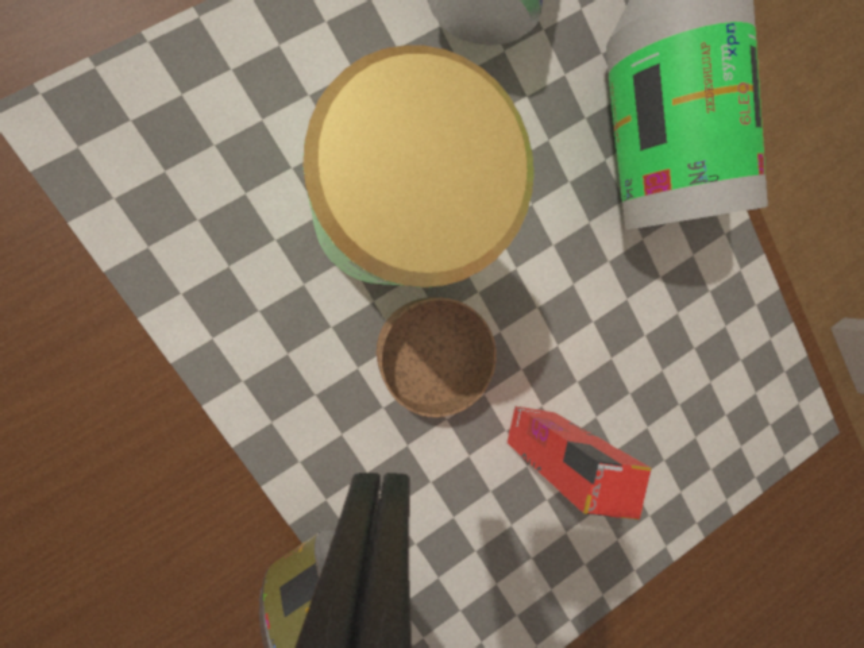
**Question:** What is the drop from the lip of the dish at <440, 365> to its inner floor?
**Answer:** 1.9 centimetres

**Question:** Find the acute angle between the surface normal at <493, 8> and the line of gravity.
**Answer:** 90°

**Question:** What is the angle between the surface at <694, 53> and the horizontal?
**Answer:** 29°

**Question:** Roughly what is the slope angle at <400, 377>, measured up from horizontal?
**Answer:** 0°

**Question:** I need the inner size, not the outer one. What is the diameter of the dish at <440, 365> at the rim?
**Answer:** 5.8 centimetres

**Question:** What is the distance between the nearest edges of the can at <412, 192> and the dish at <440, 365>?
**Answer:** 1.2 centimetres

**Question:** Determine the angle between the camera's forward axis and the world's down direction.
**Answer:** 14°

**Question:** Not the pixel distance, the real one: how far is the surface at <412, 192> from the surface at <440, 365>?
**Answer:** 14.2 centimetres

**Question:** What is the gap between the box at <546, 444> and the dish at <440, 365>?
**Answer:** 3.0 centimetres

